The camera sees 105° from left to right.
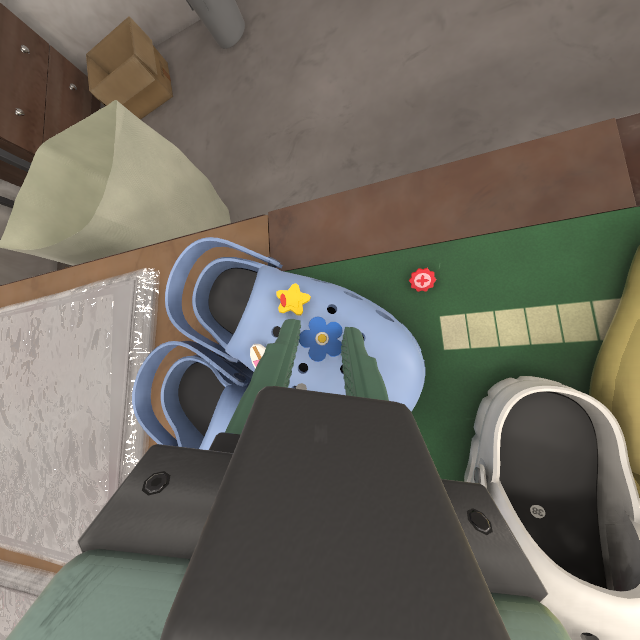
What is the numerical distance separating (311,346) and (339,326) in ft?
0.08

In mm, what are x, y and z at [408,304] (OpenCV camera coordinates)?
(101, -18, 280)

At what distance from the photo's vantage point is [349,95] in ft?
3.82

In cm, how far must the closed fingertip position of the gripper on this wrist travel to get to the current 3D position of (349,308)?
6.0

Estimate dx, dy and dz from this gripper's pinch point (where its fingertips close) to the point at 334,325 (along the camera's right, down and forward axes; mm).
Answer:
(9, -6, 1)

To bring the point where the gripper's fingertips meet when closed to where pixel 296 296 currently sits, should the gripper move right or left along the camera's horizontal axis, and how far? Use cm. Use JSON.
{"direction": "left", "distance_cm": 2.1}

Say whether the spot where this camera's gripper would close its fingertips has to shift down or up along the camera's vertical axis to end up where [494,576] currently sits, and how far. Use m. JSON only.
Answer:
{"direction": "down", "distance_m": 0.036}

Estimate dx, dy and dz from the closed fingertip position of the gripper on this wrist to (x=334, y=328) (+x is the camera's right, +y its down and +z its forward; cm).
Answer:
(0.9, -0.4, 0.1)

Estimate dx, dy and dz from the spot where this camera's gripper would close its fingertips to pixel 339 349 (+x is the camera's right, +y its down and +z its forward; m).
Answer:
(0.012, 0.010, -0.002)

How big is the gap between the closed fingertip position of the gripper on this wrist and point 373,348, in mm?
62

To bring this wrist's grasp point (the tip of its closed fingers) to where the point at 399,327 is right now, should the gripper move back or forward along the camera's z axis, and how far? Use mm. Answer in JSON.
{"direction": "forward", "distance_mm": 59}

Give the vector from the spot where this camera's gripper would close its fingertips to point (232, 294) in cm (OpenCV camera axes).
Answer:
(-11.3, -4.2, 14.5)

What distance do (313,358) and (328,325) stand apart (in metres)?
0.03

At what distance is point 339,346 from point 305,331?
2.5 cm

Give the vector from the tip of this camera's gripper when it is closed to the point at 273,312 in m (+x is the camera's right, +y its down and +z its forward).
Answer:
(-0.041, -0.016, 0.043)

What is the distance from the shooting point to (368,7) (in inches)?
46.29

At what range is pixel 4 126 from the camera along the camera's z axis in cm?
130.0

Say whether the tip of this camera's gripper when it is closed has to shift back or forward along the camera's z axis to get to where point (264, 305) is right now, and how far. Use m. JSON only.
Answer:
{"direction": "forward", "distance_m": 0.045}

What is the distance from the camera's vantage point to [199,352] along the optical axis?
277 millimetres

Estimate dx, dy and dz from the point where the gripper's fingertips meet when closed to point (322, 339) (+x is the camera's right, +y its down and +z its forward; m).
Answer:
(0.001, 0.003, -0.002)
